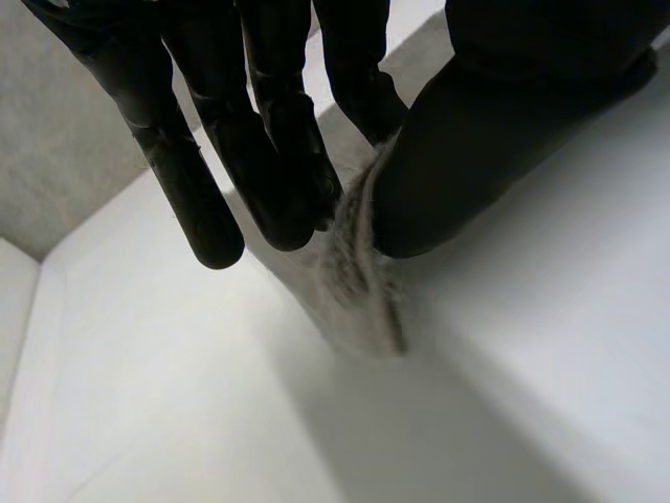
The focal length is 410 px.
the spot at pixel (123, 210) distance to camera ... 0.647 meters
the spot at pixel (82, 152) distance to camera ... 0.653 meters
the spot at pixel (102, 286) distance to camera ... 0.511 meters
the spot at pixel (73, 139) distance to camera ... 0.640 meters
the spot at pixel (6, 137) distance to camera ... 0.602 meters
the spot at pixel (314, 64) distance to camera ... 0.639 meters
